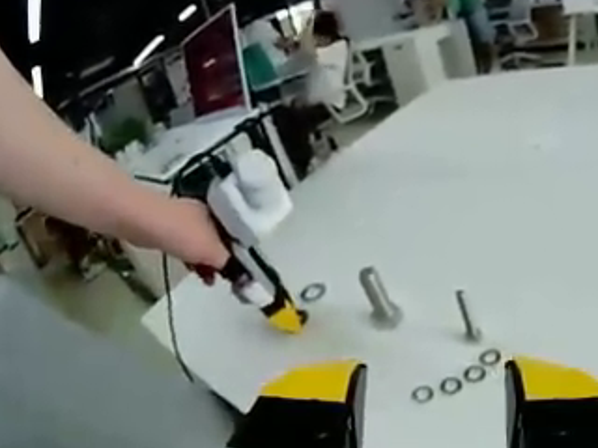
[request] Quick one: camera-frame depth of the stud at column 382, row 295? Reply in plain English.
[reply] Relative to the camera, the stud at column 382, row 295 sits at a depth of 38 cm.
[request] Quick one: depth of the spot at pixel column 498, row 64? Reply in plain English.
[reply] Relative to the camera, the spot at pixel column 498, row 64 sits at a depth of 384 cm.
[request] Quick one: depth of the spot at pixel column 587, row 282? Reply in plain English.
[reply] Relative to the camera, the spot at pixel column 587, row 282 sits at a depth of 31 cm.
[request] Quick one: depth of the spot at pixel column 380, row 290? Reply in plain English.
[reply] Relative to the camera, the spot at pixel column 380, row 290 sits at a depth of 38 cm.
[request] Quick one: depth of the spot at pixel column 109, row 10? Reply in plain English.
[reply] Relative to the camera, the spot at pixel column 109, row 10 sits at a depth of 428 cm.
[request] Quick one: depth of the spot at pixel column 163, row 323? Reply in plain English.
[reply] Relative to the camera, the spot at pixel column 163, row 323 sits at a depth of 61 cm.
